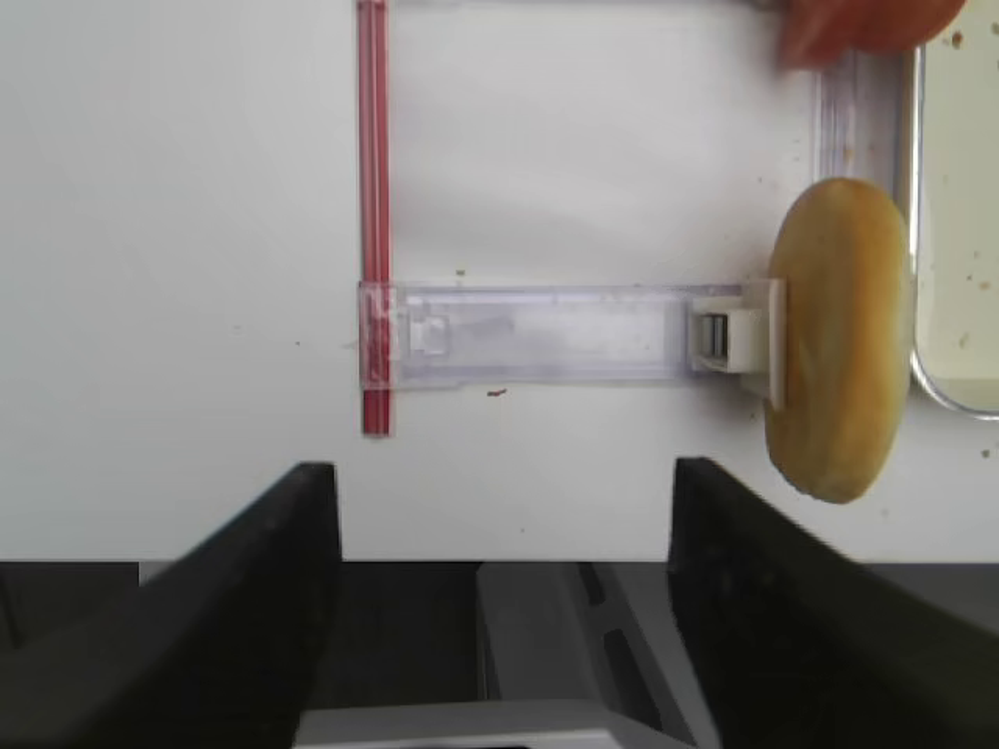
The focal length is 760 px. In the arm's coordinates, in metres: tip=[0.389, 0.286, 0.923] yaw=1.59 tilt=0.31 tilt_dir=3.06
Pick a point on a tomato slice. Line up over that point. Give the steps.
Tomato slice: pixel (820, 30)
Going straight down, the gripper lands at: (485, 385)
Gap right in the image ≈ 0.100 m
Gap up in the image ≈ 0.113 m
Image right, in the arm's axes = (cos(yaw), sin(yaw)) = (cos(1.59), sin(1.59)) = (-0.019, 1.000)
Image up, in the arm's axes = (-sin(yaw), cos(yaw)) = (-1.000, -0.019)
Move = gap right * image right + gap up * image up = 0.100 * (-0.019, 1.000) + 0.113 * (-1.000, -0.019) = (-0.115, 0.098) m
New position = tip + move = (0.389, 0.286) + (-0.115, 0.098) = (0.274, 0.384) m
Length of the move = sqrt((-0.115)^2 + 0.098^2) = 0.151 m
Lined up already (within 0.02 m)? 0.151 >= 0.02, so no
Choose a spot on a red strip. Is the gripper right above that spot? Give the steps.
Red strip: pixel (372, 30)
Going straight down, the gripper lands at: (485, 385)
Gap right in the image ≈ -0.041 m
Gap up in the image ≈ 0.128 m
Image right, in the arm's axes = (cos(yaw), sin(yaw)) = (cos(1.59), sin(1.59)) = (-0.019, 1.000)
Image up, in the arm's axes = (-sin(yaw), cos(yaw)) = (-1.000, -0.019)
Move = gap right * image right + gap up * image up = -0.041 * (-0.019, 1.000) + 0.128 * (-1.000, -0.019) = (-0.127, -0.043) m
New position = tip + move = (0.389, 0.286) + (-0.127, -0.043) = (0.262, 0.243) m
Length of the move = sqrt((-0.127)^2 + (-0.043)^2) = 0.134 m
Lined up (within 0.02 m)? 0.134 >= 0.02, so no
